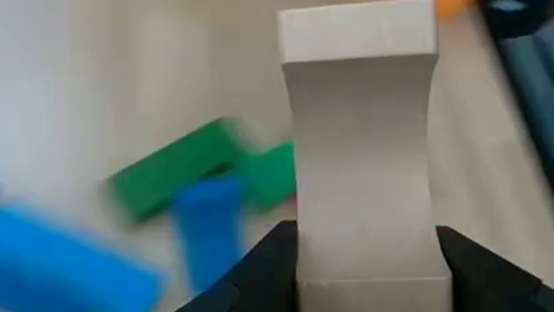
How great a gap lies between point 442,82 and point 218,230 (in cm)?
25.1

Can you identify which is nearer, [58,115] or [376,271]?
[376,271]

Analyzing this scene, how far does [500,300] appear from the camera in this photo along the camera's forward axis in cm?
6.5

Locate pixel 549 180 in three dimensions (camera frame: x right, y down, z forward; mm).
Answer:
(237, 22, 370)

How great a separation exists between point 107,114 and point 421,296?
211 mm

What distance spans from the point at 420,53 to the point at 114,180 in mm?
176

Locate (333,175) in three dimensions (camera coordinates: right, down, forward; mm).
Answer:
(12, 4, 94)

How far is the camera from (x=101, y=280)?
19.5 centimetres

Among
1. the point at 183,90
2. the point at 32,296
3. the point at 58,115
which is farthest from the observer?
the point at 183,90

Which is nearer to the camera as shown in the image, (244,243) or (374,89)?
(374,89)

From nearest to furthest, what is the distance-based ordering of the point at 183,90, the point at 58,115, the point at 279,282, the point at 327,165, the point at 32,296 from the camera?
the point at 279,282 → the point at 327,165 → the point at 32,296 → the point at 58,115 → the point at 183,90

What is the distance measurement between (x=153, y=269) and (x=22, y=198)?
0.226ft

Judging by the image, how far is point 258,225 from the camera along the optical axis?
0.820ft

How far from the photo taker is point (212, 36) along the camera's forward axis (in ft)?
0.995

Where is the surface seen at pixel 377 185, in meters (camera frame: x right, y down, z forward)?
(0.021, 0.006, 0.094)

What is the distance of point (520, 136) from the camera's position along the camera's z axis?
1.260 ft

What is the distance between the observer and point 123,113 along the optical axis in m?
0.253

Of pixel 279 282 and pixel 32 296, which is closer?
pixel 279 282

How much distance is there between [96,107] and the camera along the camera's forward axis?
249 millimetres

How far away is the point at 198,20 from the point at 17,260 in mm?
185

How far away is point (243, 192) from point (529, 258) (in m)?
0.231

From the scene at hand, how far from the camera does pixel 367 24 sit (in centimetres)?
8.2

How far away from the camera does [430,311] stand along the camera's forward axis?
0.081m
